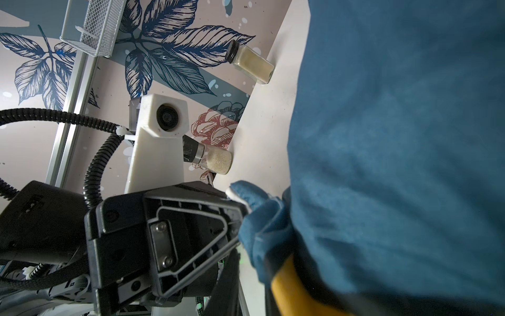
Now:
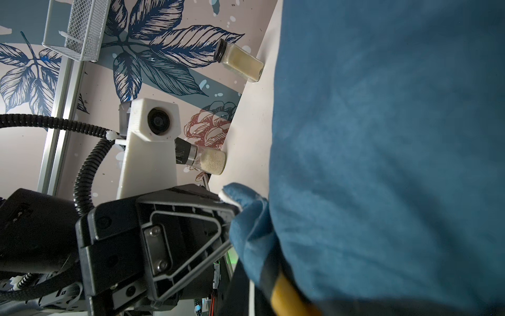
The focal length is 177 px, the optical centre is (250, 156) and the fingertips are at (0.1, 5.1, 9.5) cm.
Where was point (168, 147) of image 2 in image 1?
[176, 143]
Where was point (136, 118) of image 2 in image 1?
[145, 114]
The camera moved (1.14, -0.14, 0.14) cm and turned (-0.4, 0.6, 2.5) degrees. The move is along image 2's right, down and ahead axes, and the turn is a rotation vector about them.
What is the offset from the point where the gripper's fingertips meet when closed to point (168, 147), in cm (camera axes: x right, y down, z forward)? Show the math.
Same point in image 1: (176, 143)
Lens distortion: small
Without the rotation = (176, 143) rotated by (0.4, -0.6, -2.5) degrees = (173, 145)
Disparity in x = 173 - 168 = 5 px, too small to triangulate
Estimated depth ≈ 15.2 cm
Right of the camera = (x - centre x) × depth / focal length = (168 - 250) × 15.2 / 177 = -7.0 cm
Down from the camera = (y - centre y) × depth / focal length = (147 - 156) × 15.2 / 177 = -0.8 cm
From the fingertips = (right, down, depth) - fingertips = (-7.0, -0.8, 15.2) - (0.1, 5.1, 9.5) = (-7.1, -5.9, 5.7) cm
Would the fingertips close on that exact spot? no
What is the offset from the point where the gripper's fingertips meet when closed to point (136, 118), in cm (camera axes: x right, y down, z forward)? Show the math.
Same point in image 1: (145, 114)
Lens distortion: small
Without the rotation = (145, 114) rotated by (0.4, -0.6, -2.5) degrees = (141, 117)
Disparity in x = 141 - 136 = 5 px, too small to triangulate
Estimated depth ≈ 13.0 cm
Right of the camera ≈ -8.4 cm
Down from the camera ≈ -2.6 cm
From the fingertips = (right, down, depth) - fingertips = (-8.4, -2.6, 13.0) - (0.1, 5.1, 9.5) = (-8.5, -7.7, 3.5) cm
Would the fingertips close on that exact spot? no
